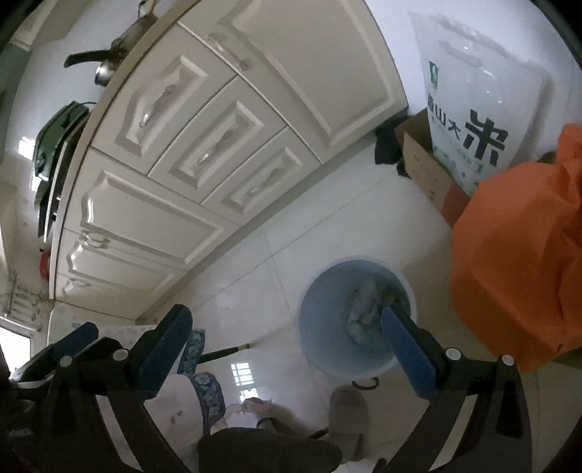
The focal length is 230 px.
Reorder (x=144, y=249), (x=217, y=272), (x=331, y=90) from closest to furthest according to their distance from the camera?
(x=331, y=90) < (x=144, y=249) < (x=217, y=272)

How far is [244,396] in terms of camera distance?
75.3cm

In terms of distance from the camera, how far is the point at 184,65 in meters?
0.38

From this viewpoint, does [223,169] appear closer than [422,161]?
No

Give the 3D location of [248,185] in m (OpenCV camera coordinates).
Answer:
(-0.146, -0.177, 0.771)

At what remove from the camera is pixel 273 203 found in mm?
916

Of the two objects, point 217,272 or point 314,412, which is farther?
point 217,272

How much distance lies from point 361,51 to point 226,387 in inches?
52.70

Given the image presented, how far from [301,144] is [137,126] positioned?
0.50 meters

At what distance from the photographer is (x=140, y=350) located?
0.07 meters

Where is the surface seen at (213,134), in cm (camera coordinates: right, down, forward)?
(-21.5, -28.7, 57.1)

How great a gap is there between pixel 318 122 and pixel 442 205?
1.475 feet

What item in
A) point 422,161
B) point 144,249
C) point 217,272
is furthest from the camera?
point 217,272

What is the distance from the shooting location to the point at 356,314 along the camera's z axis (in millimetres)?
579

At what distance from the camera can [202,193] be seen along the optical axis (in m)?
0.72

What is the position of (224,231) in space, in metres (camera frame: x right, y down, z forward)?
(-0.273, -0.021, 0.919)

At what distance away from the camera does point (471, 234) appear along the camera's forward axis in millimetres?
247

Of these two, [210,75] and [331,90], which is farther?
[331,90]

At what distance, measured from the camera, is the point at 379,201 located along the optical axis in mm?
729

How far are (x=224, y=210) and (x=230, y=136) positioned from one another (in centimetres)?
31.0

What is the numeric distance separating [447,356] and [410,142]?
1.942ft

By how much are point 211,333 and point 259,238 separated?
510 millimetres

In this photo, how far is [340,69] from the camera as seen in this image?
20.22 inches
